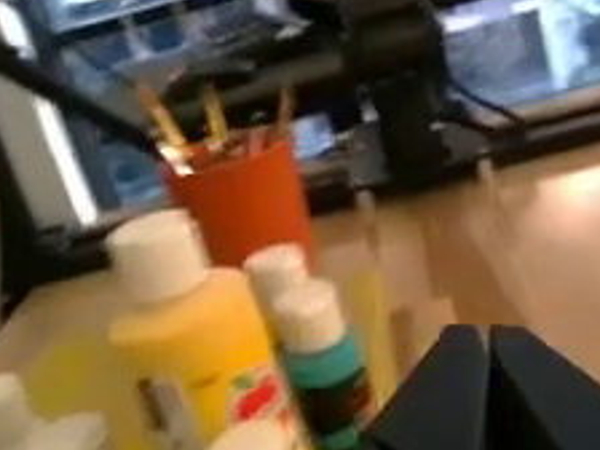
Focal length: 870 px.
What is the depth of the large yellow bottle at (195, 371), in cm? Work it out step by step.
Real size ≈ 4.5 cm
Endpoints: (140, 396), (270, 338)
Size in the image = √((270 - 140)² + (396 - 338)²) = 142 px
Distance from the camera = focal length · real size / size in the image = 870 · 4.5 / 142 = 27.6 cm
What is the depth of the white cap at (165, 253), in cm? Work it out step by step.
Real size ≈ 2.9 cm
Endpoints: (113, 271), (202, 242)
Size in the image = √((202 - 113)² + (271 - 242)²) = 94 px
Distance from the camera = focal length · real size / size in the image = 870 · 2.9 / 94 = 26.8 cm
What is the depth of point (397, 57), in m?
0.713
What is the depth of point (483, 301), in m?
0.536
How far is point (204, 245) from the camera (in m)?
0.529
